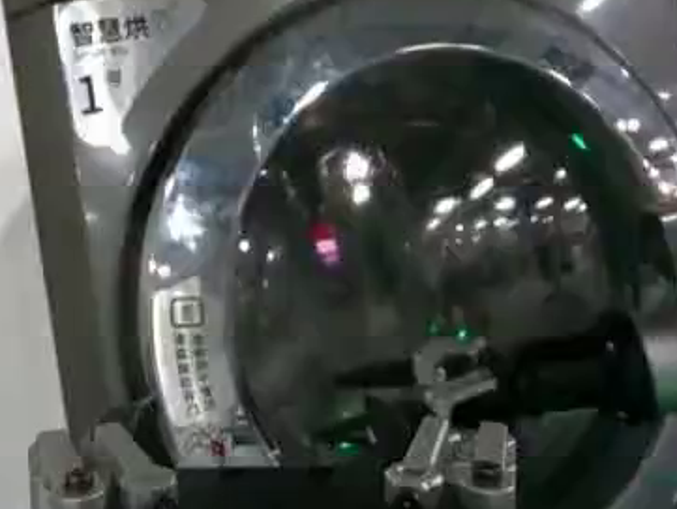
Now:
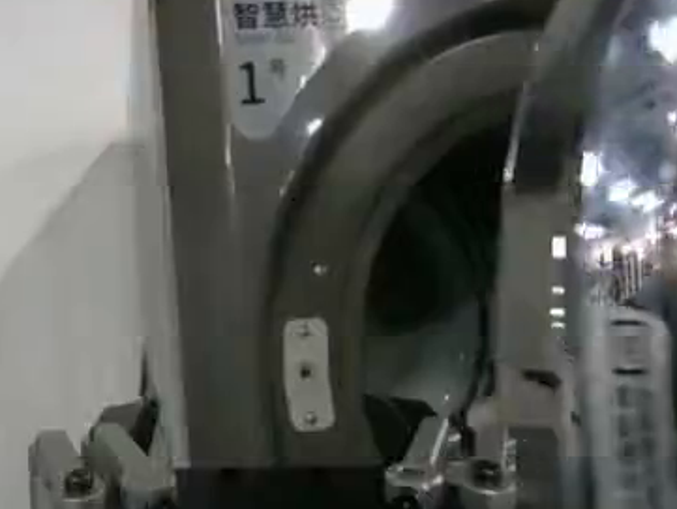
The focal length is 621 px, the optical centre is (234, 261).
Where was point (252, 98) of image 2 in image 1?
[92, 108]
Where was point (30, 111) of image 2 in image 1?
out of view
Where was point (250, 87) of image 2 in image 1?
[89, 98]
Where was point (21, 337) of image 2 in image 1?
out of view
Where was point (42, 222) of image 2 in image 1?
[0, 232]
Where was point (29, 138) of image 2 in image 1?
out of view
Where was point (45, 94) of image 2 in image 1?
out of view
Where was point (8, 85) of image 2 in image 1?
out of view
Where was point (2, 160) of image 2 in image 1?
out of view
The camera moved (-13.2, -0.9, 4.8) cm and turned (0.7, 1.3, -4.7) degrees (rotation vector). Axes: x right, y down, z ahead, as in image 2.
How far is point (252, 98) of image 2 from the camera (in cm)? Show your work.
Same point in image 1: (92, 108)
Lens distortion: small
With the camera's turn undone = (92, 108) rotated by (-0.7, -1.3, 4.7) degrees = (90, 104)
Shift in x = 90 − 252 = -162 px
Pixels from centre = 90 − 234 = -144 px
Depth = (focal length × move right − pixels from centre × move ahead) / shift = (621 × (-13.2) − (-144) × 4.8) / (-162) = (-8197.2 − (-691.2)) / (-162) = -7506 / (-162) = 46.3 cm
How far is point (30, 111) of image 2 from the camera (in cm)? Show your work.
Same point in image 1: out of view, so can't triangulate
Depth by eye ≈ 126.2 cm
